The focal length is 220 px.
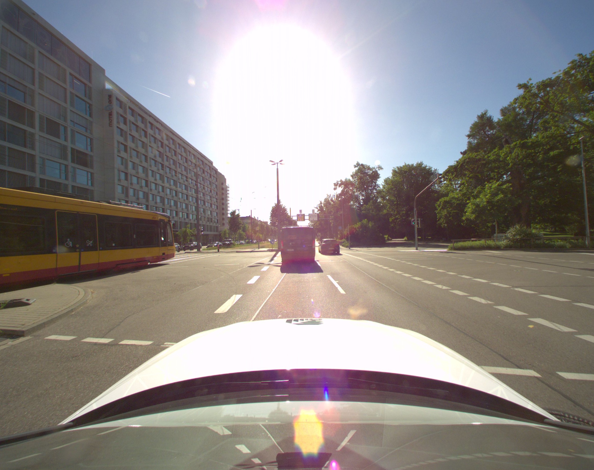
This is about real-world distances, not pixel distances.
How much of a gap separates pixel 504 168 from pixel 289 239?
25392mm

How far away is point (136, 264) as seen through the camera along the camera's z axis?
38.3 feet

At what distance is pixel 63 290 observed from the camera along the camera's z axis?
617cm

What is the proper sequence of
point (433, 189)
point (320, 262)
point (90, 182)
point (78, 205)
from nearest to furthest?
point (78, 205) → point (320, 262) → point (90, 182) → point (433, 189)

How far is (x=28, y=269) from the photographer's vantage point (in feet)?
24.1

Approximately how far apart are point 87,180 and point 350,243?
47002 mm

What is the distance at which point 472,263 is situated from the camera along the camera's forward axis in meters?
11.0

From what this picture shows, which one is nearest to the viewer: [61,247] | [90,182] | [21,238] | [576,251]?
[21,238]

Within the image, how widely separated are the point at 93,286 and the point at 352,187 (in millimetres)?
51858

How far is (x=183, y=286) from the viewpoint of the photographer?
7.17m

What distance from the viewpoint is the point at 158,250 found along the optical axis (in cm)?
1345

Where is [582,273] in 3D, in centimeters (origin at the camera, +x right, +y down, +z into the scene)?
(984, 136, 777)

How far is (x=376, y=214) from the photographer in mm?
45642

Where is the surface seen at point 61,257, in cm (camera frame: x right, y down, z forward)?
(-892, 88, 825)

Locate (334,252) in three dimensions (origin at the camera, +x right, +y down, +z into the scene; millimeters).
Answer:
(3260, 1856, 21892)

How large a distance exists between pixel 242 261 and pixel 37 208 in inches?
359

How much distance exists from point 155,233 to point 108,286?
22.0 feet

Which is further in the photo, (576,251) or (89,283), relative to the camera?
(576,251)

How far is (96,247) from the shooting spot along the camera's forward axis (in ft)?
31.5

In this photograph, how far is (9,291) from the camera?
20.7 ft

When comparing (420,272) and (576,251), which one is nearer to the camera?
(420,272)

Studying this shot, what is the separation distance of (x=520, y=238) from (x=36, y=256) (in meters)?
29.0
